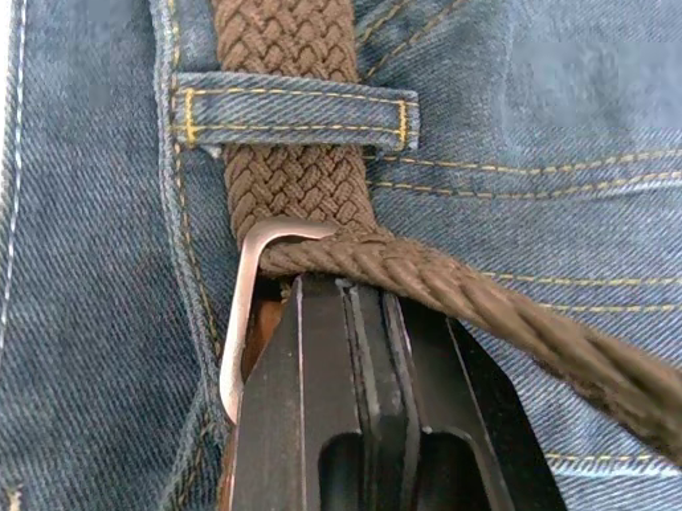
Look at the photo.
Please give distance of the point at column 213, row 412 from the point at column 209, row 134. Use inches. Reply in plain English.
Around 2.0 inches.

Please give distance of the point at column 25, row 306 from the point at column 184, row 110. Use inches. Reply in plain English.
Around 1.8 inches.

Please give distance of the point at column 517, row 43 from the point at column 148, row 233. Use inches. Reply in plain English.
Around 3.8 inches.

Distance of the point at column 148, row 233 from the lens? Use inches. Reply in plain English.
I'd estimate 4.0 inches.

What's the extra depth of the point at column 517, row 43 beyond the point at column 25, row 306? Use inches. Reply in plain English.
The point at column 517, row 43 is farther by 1.3 inches.

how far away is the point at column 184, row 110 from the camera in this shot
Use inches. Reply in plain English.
3.8 inches.

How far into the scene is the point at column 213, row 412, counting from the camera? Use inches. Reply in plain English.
Roughly 3.4 inches.

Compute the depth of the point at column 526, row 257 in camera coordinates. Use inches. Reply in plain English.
About 4.5 inches from the camera.

